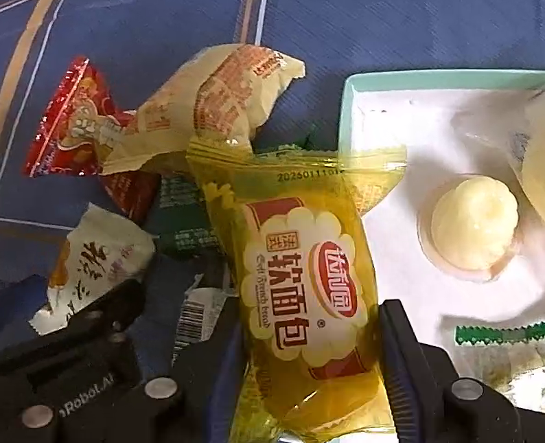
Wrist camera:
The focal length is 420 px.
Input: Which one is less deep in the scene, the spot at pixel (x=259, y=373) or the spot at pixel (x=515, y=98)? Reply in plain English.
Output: Should be the spot at pixel (x=259, y=373).
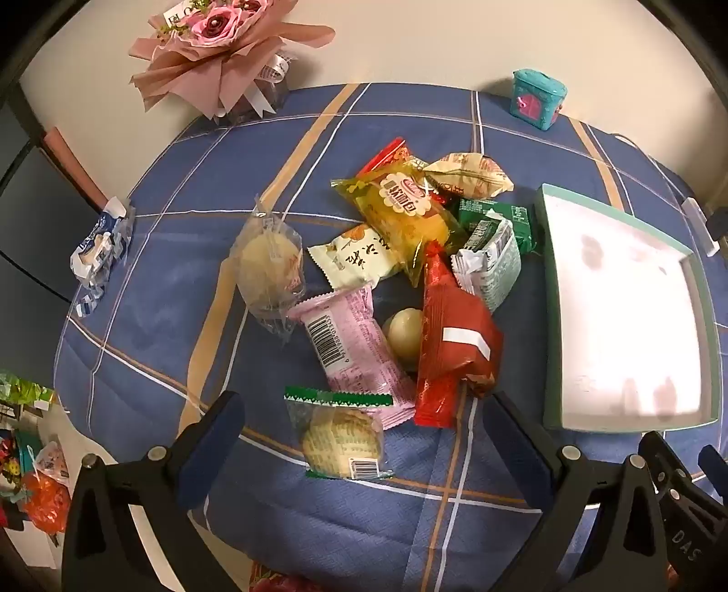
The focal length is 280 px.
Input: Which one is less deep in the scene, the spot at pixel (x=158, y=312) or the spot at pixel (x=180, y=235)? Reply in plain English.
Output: Should be the spot at pixel (x=158, y=312).
